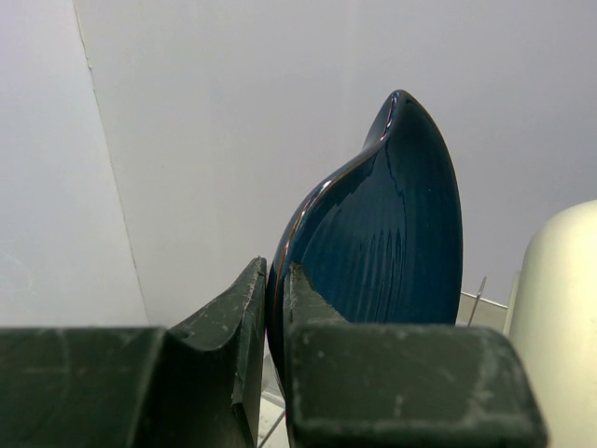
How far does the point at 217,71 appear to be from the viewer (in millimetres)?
432

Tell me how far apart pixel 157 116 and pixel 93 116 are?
11.5 centimetres

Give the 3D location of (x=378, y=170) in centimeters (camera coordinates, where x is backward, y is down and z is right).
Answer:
(-16.1, -2.5, 3.8)

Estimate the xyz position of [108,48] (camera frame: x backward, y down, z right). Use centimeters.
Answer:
(-48.7, -24.1, -24.6)

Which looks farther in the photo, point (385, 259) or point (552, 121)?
point (552, 121)

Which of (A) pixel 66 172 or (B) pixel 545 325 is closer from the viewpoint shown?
(B) pixel 545 325

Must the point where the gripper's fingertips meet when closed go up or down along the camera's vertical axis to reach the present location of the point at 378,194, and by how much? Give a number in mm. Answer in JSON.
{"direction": "up", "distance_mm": 32}

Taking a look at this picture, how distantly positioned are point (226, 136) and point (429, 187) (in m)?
0.332

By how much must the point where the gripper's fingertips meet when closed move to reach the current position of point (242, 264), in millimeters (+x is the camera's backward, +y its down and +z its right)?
(-403, 39, -68)

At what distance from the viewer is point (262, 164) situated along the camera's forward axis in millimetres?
461

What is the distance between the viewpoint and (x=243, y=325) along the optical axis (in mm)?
82

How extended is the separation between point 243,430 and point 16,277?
559mm

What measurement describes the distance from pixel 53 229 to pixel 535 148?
60.3cm

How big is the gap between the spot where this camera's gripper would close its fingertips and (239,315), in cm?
6.3

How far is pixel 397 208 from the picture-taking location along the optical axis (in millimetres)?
176

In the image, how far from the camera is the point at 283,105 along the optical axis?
1.358 ft

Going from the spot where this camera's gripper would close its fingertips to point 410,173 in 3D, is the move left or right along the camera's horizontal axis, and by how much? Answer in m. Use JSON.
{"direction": "right", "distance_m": 0.063}

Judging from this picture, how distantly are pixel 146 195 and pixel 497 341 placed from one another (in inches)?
23.74

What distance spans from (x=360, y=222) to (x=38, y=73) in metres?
0.502

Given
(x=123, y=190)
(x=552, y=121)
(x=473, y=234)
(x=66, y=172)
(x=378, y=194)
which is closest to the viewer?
(x=378, y=194)

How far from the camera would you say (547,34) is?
0.934 ft

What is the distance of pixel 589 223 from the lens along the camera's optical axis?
12.2 centimetres

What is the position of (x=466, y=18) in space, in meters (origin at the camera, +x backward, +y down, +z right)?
(-0.304, -0.176, 0.147)

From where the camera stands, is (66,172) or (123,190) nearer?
(66,172)

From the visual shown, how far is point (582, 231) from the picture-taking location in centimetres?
12.1

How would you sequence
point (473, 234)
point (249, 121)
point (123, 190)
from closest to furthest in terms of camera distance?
point (473, 234) < point (249, 121) < point (123, 190)

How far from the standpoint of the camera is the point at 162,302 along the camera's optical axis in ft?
2.279
